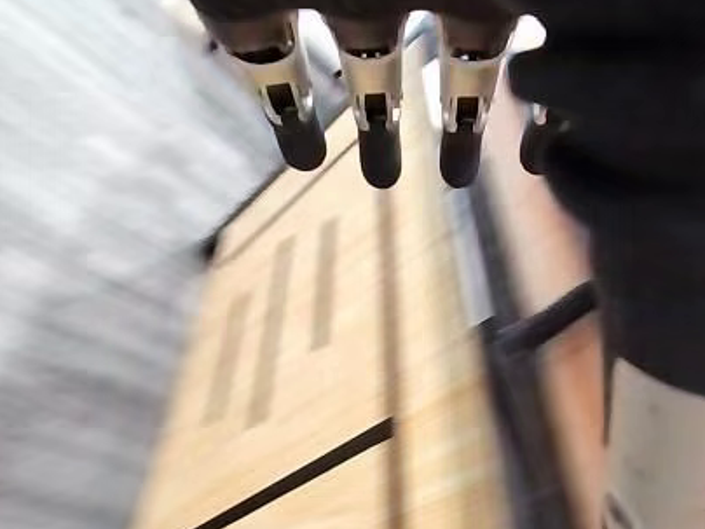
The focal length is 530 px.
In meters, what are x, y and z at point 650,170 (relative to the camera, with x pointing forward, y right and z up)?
(0.052, 0.031, 0.010)

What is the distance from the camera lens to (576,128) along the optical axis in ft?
0.191

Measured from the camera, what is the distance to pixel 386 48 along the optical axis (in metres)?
0.141

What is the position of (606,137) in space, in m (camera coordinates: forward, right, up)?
(0.054, 0.027, 0.014)

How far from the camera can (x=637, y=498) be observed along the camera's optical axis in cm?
7.0

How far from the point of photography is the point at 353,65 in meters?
0.147

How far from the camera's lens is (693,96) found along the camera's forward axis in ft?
0.147

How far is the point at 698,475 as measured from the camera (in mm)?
61

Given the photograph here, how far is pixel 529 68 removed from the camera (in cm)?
6.2

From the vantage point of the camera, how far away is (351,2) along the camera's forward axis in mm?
89

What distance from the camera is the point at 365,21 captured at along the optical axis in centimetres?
12.2

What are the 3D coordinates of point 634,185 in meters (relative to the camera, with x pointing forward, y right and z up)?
(0.054, 0.031, 0.009)
